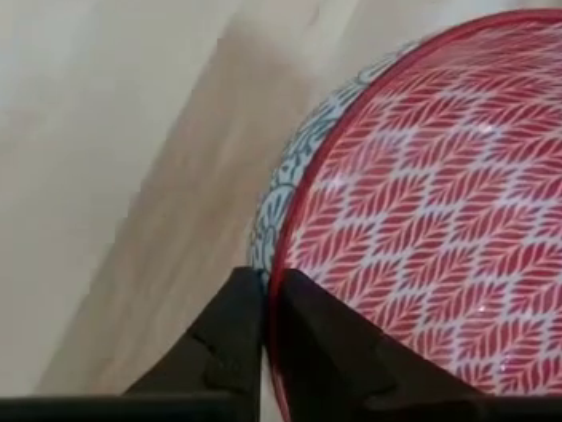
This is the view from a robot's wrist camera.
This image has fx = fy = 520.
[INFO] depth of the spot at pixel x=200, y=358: 6.6 cm
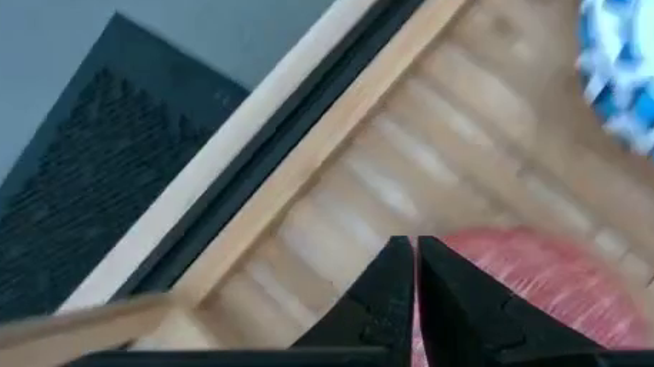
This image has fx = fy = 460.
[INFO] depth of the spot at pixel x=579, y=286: 14.5 cm
